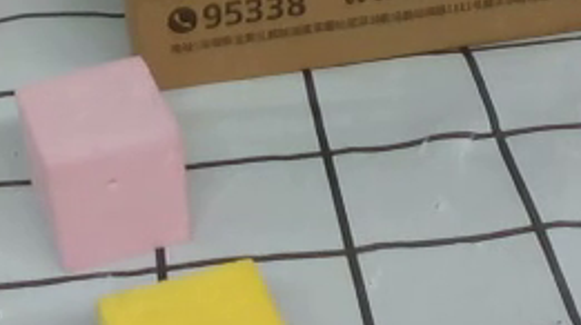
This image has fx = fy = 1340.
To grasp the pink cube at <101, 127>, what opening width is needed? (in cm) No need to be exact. 4 cm.
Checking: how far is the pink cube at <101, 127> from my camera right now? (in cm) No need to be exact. 33 cm.
